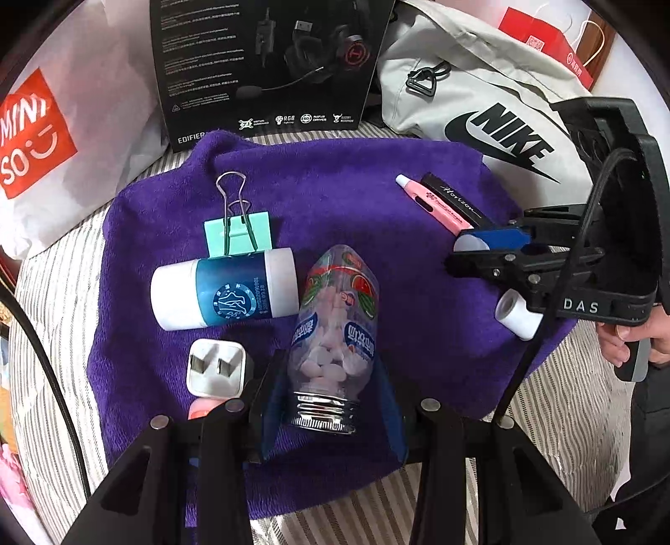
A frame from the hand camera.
How far do you reckon the surface at 132,391 is from the surface at 403,312? Reply in plain English. -> Close to 16.1cm.
How far do you reckon the surface at 515,296 is from the surface at 277,299? Reply in plain English. -> Close to 15.9cm.
How far do you reckon the surface at 420,353 is from the surface at 408,209? Reply in plain English. -> Close to 11.7cm.
Camera distance of the surface at 293,162? Reply in plain English. -> 17.6cm.
Find the distance between the surface at 408,209 and the camera. Reply in plain English. -> The surface at 408,209 sits about 19.8cm away.
